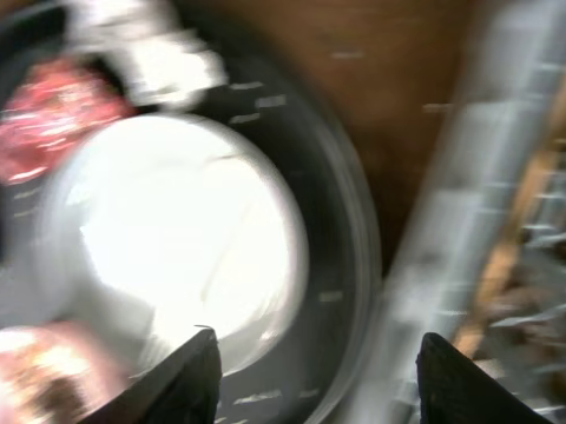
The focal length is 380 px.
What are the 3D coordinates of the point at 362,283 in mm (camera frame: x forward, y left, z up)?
(238, -50, -45)

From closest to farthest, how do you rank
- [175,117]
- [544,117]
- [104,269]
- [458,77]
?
[544,117], [458,77], [175,117], [104,269]

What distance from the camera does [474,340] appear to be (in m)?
0.232

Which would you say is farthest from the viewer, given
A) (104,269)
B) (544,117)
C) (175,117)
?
(104,269)

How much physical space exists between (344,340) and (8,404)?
0.870 feet

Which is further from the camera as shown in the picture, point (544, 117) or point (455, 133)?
point (455, 133)

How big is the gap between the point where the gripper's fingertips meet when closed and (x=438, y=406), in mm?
31

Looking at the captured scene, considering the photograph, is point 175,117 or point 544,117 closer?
point 544,117

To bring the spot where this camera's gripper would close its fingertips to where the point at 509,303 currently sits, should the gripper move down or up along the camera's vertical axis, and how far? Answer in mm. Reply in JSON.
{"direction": "down", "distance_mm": 22}

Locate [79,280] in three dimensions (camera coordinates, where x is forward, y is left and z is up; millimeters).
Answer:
(299, 152, -52)

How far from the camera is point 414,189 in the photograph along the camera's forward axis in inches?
9.41

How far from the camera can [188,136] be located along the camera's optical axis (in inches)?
10.31

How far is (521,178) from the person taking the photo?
19.7cm

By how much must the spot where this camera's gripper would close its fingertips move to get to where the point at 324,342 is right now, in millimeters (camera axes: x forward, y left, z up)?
(171, -22, -56)

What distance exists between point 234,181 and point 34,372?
0.219 m

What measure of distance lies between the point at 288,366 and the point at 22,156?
24.6 cm

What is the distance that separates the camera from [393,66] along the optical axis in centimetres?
23.2

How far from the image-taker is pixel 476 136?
0.164 meters

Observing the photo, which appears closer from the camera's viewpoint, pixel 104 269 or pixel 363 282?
pixel 363 282

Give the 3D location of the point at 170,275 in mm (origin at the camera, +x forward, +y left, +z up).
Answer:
(287, 82, -46)

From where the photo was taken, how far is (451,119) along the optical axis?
0.227m

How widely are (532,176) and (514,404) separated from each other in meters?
0.180

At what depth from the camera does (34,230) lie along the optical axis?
0.312m

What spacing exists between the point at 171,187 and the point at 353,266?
0.451 feet

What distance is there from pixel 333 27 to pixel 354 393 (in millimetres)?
224

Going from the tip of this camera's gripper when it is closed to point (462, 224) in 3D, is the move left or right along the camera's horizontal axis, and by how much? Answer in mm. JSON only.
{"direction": "right", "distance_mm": 74}

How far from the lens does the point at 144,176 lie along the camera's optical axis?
280 mm
